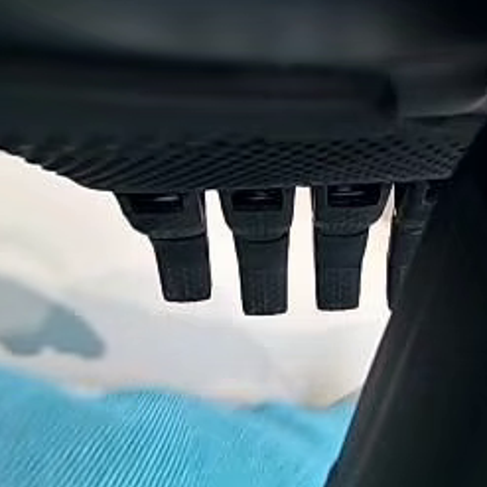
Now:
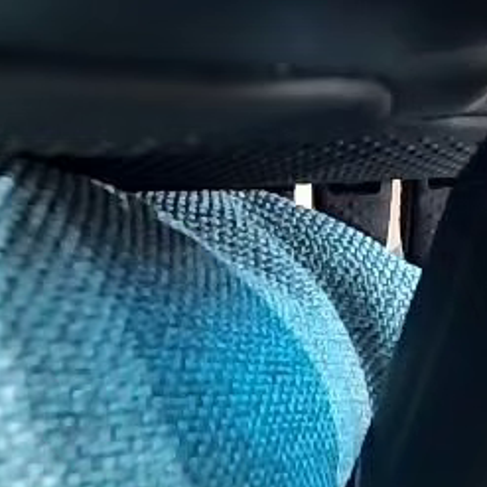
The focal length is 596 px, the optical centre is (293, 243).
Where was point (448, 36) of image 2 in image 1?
on the gripper
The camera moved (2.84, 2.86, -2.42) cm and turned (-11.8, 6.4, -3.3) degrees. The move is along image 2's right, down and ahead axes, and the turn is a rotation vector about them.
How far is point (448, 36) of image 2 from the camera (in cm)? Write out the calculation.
Same point in image 1: it moves with the camera, so can't triangulate
Estimated depth ≈ 6.2 cm
